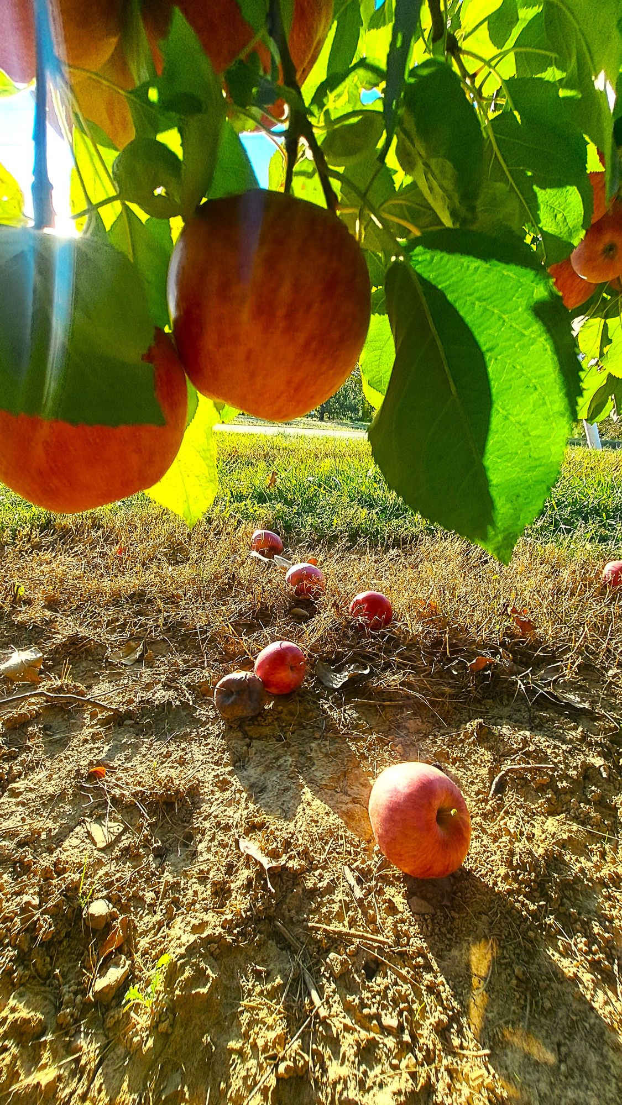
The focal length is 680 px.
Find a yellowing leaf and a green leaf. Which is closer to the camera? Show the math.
Yellowing leaf: pixel (192, 468), depth: about 22.5 cm
Green leaf: pixel (476, 385), depth: about 16.8 cm
Depths: 16.8 < 22.5
Answer: green leaf
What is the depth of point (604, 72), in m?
0.18
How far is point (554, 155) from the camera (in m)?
0.19
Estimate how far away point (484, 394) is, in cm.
16.6
